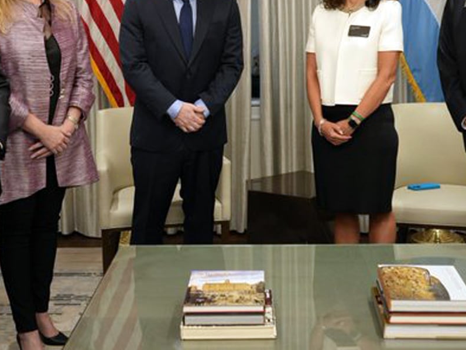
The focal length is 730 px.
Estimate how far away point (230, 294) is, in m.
1.921
